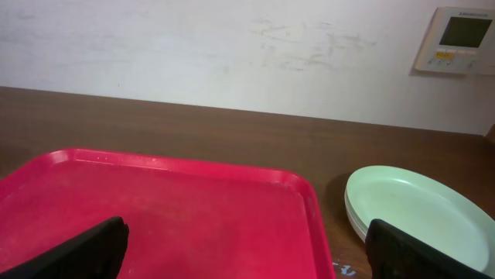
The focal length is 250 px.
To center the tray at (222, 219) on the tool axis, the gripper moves 3 centimeters left and 15 centimeters down.
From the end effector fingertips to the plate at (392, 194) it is 36 centimeters.
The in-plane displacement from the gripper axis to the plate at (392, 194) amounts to 22 centimeters right and 16 centimeters down.
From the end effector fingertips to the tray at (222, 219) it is 23 centimeters.
